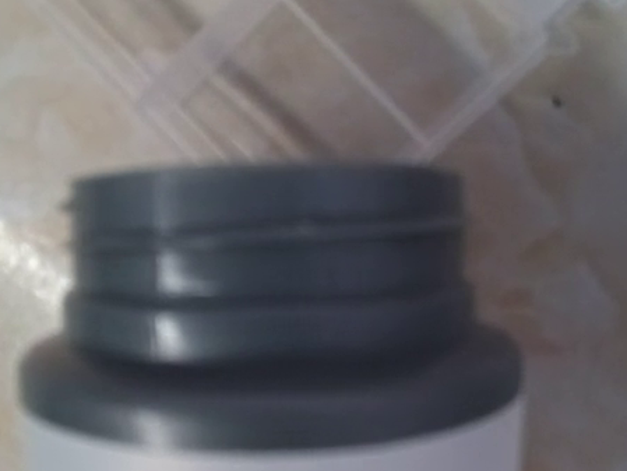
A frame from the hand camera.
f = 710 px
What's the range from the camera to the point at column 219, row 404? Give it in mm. 68 mm.
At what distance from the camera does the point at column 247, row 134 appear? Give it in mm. 113 mm.
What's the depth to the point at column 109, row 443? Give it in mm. 69 mm.
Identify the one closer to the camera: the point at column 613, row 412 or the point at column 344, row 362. The point at column 344, row 362.
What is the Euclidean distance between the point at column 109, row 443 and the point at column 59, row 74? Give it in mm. 69 mm.
